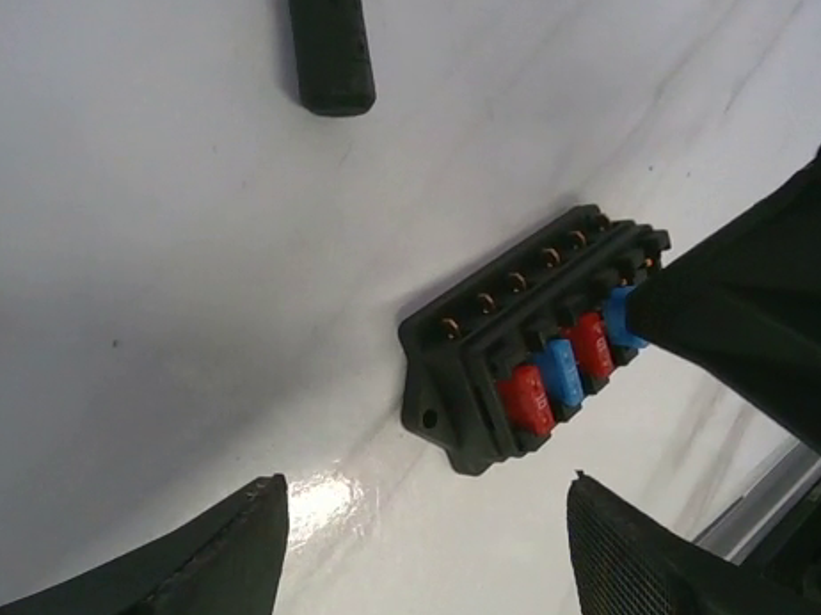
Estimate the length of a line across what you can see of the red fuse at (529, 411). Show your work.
Actual size ≈ 1.9 cm
Edges: (515, 369), (537, 435)
Size in the image = sqrt((537 - 515)^2 + (435 - 369)^2) = 70 px
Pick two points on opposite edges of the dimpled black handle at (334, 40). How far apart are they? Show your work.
Actual size ≈ 1.7 cm
Edges: (295, 46), (364, 37)
Size in the image = sqrt((364 - 295)^2 + (46 - 37)^2) = 70 px
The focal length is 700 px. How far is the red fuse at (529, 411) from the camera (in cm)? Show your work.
Depth = focal length * actual size / size in the image = 700 * 1.9 / 70 = 19.0 cm
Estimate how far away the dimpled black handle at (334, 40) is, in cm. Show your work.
Depth = focal length * actual size / size in the image = 700 * 1.7 / 70 = 17.0 cm
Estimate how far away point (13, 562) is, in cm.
13.8
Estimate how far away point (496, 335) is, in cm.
18.7
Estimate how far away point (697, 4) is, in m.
0.28
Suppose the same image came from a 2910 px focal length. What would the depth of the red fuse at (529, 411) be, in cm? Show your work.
Depth = focal length * actual size / size in the image = 2910 * 1.9 / 70 = 79.0 cm
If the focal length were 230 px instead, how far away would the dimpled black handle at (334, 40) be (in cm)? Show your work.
Depth = focal length * actual size / size in the image = 230 * 1.7 / 70 = 5.6 cm
